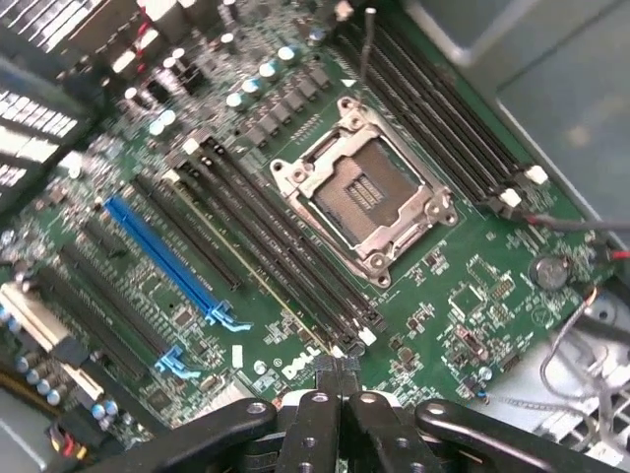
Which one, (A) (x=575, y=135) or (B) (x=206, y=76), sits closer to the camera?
(A) (x=575, y=135)

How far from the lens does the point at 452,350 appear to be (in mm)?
242

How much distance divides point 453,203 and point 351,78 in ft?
0.32

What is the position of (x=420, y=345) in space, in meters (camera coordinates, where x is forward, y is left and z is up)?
(0.242, -0.067, -0.065)

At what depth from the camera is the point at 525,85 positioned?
0.663ft

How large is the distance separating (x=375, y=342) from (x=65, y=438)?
0.605ft

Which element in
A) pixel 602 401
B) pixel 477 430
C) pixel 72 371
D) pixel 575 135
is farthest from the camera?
pixel 602 401

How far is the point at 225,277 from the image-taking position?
230 millimetres

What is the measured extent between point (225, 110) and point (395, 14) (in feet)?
0.39

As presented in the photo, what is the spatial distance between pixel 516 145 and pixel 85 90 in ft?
0.86

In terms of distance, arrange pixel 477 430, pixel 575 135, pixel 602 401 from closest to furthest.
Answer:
pixel 477 430
pixel 575 135
pixel 602 401

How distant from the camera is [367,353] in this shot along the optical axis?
0.795ft

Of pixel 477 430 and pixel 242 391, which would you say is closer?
pixel 477 430

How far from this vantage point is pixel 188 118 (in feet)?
0.77

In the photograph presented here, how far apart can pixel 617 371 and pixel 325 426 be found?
0.27m

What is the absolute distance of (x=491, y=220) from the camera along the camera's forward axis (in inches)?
9.42

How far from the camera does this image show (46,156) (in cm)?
22.7

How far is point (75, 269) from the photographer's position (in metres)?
0.23

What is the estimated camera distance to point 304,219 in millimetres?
236

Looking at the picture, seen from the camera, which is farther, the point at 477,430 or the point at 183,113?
the point at 183,113

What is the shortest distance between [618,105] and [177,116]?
0.746ft

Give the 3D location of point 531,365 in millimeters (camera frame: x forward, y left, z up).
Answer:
(252, -142, -81)

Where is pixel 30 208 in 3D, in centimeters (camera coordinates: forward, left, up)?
(23.8, 17.6, 2.0)
